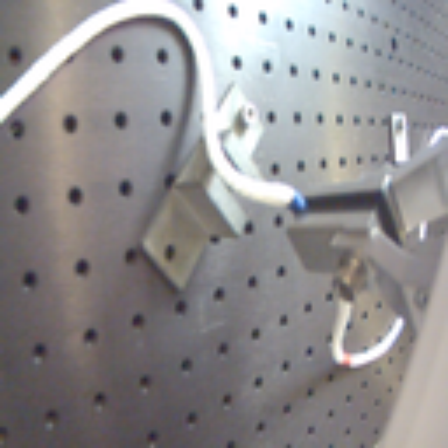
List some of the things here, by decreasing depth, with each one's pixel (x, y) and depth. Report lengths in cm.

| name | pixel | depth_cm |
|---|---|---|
| metal angle bracket | [197, 208] | 17.6 |
| white cable | [47, 64] | 13.8 |

